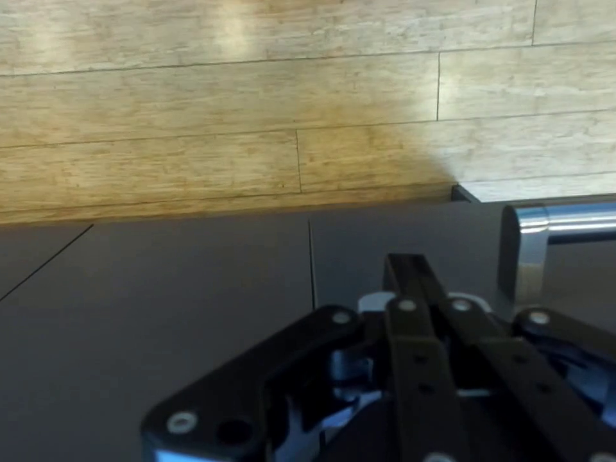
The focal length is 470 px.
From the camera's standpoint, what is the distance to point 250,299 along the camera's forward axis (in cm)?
60.4

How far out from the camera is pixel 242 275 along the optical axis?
67.3 cm

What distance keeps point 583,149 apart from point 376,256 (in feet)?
2.064

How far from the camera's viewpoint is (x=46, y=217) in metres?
1.042

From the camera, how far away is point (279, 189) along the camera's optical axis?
3.377 ft

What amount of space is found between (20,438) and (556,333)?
43.8 centimetres

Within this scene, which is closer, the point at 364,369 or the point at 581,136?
the point at 364,369

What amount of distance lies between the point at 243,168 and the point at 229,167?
30 millimetres

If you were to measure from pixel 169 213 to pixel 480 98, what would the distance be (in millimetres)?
709

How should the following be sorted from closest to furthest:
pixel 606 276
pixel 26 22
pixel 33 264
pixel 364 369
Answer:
pixel 364 369 < pixel 606 276 < pixel 33 264 < pixel 26 22

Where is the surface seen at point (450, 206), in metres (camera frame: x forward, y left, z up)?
(0.928, -0.283, 0.049)

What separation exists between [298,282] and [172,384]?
0.777ft

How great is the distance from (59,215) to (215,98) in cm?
43.2

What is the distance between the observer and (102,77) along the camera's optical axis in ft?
3.094

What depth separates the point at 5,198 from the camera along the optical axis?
102.6 cm

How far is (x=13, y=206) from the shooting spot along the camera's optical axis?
1.032 metres

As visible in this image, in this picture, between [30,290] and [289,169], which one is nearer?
[30,290]

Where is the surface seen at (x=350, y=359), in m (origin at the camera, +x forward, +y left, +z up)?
(0.120, -0.011, -0.033)

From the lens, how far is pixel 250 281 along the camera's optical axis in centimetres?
65.4

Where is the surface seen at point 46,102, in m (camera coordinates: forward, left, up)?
(0.958, 0.524, 0.257)

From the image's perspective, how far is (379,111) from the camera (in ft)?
3.212

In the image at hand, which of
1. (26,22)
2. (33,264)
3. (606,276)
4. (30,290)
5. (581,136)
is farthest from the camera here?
(581,136)

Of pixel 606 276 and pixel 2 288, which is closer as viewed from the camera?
pixel 606 276
